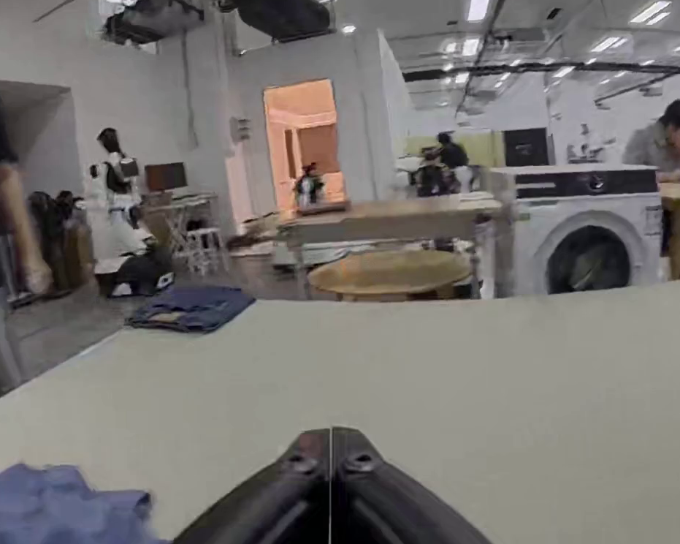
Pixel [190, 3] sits 497.5 centimetres from the camera.
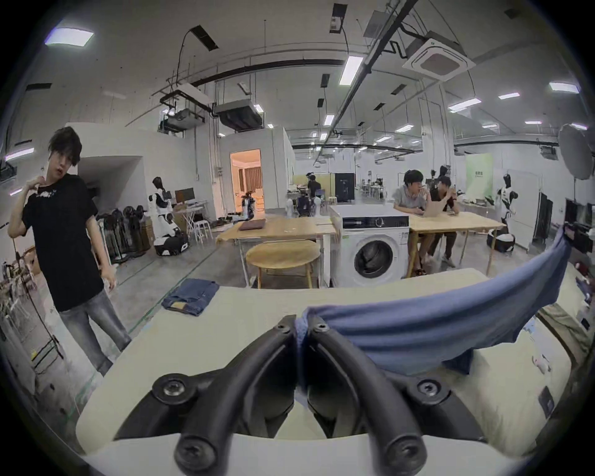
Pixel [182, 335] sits 54.5 centimetres from the camera.
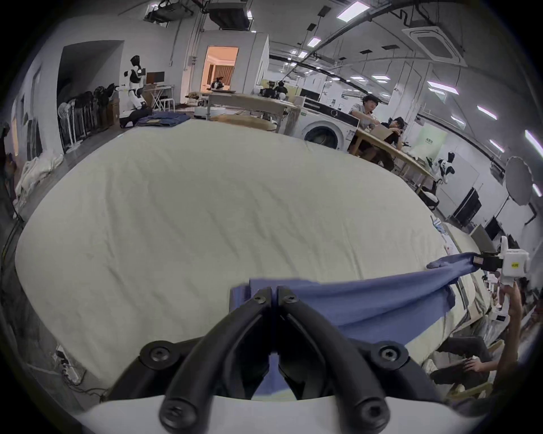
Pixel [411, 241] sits 42.3 centimetres from the camera.
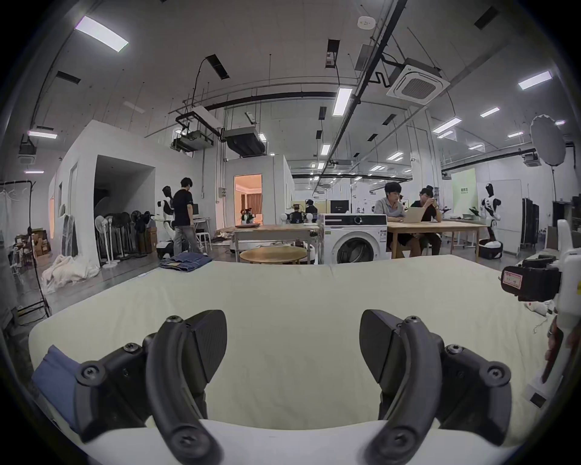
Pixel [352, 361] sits 27.0 centimetres from the camera.
